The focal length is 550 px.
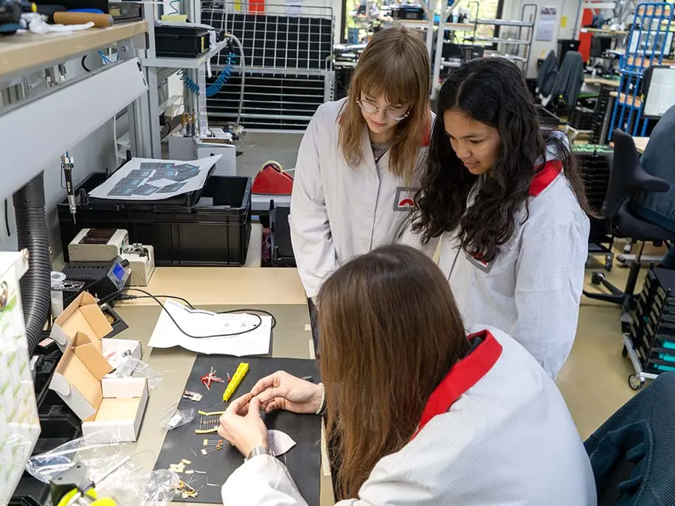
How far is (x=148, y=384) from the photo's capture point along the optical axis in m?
1.18

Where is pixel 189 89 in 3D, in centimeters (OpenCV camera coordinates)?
(-81, -90, 299)

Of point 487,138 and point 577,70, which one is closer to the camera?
point 487,138

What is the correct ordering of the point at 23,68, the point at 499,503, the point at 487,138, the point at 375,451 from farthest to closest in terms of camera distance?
the point at 487,138, the point at 375,451, the point at 499,503, the point at 23,68

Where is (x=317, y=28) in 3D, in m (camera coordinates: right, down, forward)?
(-0.15, -1.73, 4.22)

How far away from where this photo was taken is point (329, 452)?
1050mm

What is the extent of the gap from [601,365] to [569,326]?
64.2 inches

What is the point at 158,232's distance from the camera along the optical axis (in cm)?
175

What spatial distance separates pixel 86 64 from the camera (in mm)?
1908

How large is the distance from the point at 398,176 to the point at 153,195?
821 mm

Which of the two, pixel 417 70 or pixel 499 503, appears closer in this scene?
pixel 499 503

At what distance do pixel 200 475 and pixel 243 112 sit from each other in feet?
10.9

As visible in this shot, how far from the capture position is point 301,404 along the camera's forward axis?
1.12 metres

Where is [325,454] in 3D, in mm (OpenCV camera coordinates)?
(-22, 379, 1029)

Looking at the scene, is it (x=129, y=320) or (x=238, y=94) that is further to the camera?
(x=238, y=94)

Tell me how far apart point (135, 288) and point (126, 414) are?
61cm

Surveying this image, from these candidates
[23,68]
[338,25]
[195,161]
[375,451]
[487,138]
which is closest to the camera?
[23,68]

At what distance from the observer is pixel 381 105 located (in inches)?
46.5

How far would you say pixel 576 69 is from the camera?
6.57 metres

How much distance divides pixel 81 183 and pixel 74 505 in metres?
1.23

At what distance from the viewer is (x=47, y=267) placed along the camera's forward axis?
1.16 m

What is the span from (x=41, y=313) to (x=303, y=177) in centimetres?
72

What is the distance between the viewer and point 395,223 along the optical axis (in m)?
1.43
